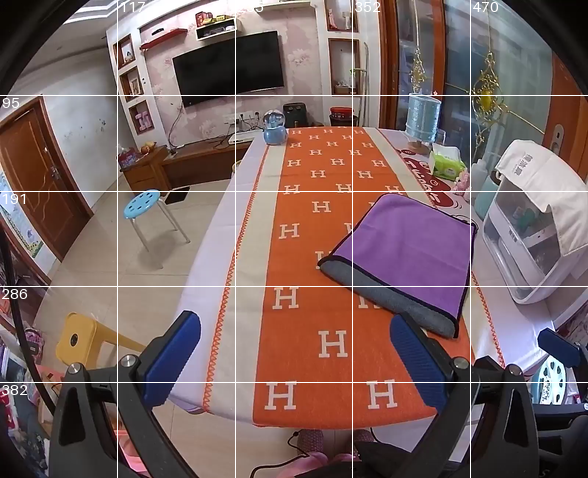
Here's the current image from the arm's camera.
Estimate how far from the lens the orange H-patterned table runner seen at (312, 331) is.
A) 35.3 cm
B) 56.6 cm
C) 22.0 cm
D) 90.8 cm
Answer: A)
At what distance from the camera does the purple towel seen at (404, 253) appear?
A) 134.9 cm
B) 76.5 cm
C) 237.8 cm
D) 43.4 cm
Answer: D)
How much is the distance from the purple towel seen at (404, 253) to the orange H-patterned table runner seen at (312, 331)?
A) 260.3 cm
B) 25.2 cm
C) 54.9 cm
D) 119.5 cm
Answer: B)
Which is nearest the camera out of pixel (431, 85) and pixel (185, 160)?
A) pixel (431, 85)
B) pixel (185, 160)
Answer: A)
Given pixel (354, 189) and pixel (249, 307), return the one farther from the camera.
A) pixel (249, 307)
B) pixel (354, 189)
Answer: B)
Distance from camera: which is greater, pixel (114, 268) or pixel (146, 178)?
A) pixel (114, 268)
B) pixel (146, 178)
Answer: B)
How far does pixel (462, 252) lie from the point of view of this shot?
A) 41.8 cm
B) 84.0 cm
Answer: A)
